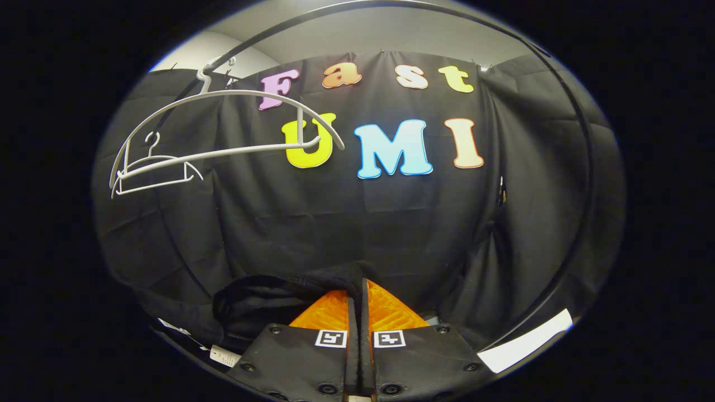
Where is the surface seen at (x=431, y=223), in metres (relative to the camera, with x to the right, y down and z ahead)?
(0.334, 0.094, 0.774)

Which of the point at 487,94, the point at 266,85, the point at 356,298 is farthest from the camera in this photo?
the point at 266,85

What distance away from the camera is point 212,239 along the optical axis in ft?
2.749

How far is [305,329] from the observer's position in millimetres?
63

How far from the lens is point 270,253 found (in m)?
0.895

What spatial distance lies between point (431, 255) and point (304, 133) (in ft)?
3.141

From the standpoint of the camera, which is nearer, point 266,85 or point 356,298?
point 356,298

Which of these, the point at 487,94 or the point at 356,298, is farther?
the point at 487,94

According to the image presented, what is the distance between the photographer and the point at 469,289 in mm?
757

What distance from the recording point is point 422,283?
2.669ft

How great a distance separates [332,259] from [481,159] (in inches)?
36.56

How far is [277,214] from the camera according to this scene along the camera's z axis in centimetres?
86.8

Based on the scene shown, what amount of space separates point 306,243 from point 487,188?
952 mm

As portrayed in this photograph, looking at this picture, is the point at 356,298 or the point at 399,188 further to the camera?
the point at 399,188

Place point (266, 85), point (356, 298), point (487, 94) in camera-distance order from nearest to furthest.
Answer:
point (356, 298)
point (487, 94)
point (266, 85)

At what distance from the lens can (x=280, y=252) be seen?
881mm

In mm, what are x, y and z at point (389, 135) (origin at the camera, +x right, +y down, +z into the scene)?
(144, -374, 779)

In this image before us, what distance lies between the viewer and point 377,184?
2.618 feet

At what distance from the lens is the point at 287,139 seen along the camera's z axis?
0.862 m

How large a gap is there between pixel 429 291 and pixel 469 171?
75.1 cm

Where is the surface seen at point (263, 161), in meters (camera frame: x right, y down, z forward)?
(-0.535, -0.276, 0.870)

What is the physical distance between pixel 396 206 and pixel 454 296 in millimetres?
734

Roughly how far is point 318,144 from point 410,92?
1.935 feet
